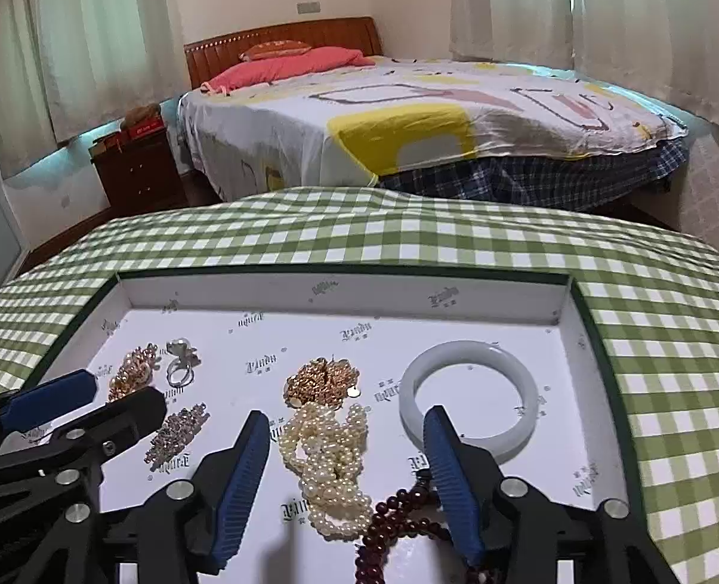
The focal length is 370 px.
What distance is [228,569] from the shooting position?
111mm

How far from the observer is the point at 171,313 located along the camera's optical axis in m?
0.25

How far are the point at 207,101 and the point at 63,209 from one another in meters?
1.39

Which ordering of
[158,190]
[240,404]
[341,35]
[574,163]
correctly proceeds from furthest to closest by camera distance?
[341,35] → [158,190] → [574,163] → [240,404]

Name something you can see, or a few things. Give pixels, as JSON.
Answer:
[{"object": "dark red bead bracelet", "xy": [415, 576]}, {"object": "pearl strand", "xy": [332, 463]}, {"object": "white jade bangle", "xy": [469, 394]}]

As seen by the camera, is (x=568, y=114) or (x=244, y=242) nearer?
(x=244, y=242)

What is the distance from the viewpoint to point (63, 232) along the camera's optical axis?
184.6 cm

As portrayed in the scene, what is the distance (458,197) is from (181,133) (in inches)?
82.35

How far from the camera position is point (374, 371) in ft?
0.63

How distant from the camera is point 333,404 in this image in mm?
175

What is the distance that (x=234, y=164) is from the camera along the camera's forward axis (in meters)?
0.86

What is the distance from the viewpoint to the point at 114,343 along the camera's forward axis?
0.757 ft

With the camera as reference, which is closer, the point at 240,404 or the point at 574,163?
the point at 240,404

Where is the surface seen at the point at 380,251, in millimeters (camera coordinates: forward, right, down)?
(279, 16, -31)

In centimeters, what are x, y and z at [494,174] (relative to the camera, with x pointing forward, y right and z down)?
(52.5, 21.1, -18.7)

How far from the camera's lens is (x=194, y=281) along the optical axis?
24.0 centimetres

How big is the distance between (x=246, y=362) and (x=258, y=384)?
0.065 feet

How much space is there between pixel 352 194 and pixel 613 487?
1.220 ft
